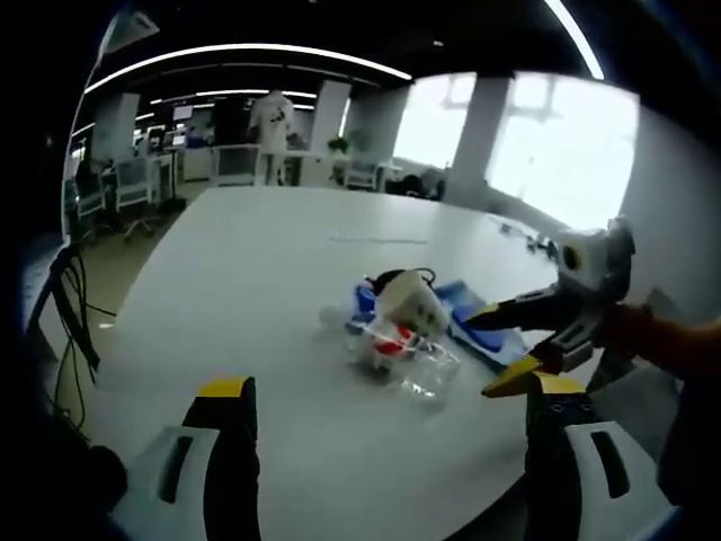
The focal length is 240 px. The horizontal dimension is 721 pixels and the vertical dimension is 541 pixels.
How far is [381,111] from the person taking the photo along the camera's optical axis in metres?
4.257

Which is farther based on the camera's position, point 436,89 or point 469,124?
point 436,89

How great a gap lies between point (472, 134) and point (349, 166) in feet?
5.790

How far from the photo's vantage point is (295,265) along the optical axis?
432 mm

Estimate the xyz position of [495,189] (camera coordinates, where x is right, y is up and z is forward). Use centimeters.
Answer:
(132.7, 106.4, 253.5)

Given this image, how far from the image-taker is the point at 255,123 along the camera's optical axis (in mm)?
1844

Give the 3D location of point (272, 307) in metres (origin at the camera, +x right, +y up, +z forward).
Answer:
(-0.165, -0.042, 0.320)

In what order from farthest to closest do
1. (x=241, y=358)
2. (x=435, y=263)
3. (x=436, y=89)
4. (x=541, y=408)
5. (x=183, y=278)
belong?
(x=436, y=89) > (x=435, y=263) > (x=183, y=278) > (x=241, y=358) > (x=541, y=408)

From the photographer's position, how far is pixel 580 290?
17.0cm

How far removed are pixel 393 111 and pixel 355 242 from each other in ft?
15.355

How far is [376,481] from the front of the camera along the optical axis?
6.12 inches

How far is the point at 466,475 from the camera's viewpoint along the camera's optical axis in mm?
168

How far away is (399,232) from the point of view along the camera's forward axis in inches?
28.49

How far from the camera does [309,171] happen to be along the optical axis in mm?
2806

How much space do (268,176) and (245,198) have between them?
2015 millimetres

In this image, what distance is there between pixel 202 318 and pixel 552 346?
0.399 meters

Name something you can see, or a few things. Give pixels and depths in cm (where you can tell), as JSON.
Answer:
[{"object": "standing person", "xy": [270, 124], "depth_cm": 191.8}, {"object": "thin clear strip", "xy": [381, 239]}, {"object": "blue pouch", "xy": [482, 337], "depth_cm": 34.9}, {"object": "white paper cup", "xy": [412, 307], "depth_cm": 27.7}, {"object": "clear plastic bottle", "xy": [411, 363]}, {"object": "white table", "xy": [237, 271], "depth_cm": 36.9}]

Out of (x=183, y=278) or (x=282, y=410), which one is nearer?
(x=282, y=410)
